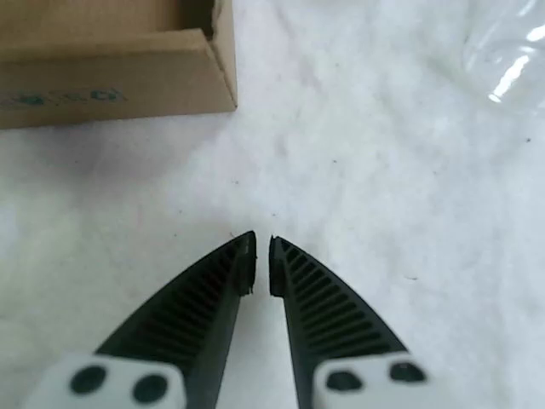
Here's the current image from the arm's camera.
What distance is there between the surface at (x=522, y=71) and the surface at (x=489, y=373)?

about 12.0 cm

Is distance camera to the surface at (x=146, y=251) smaller than 30 cm?

yes

what depth is the surface at (x=324, y=278) at

about 11.0 cm

Depth reading at the surface at (x=159, y=123)?

about 16.4 cm

What is the distance between the camera and the surface at (x=489, y=373)?

about 14.3 cm

Compute the depth of the surface at (x=476, y=106) in camera coordinates.

about 15.7 cm

For this image, determine the depth of the surface at (x=253, y=28).

about 16.7 cm

Check: the surface at (x=522, y=71) nearer than 23 cm to camera?

yes

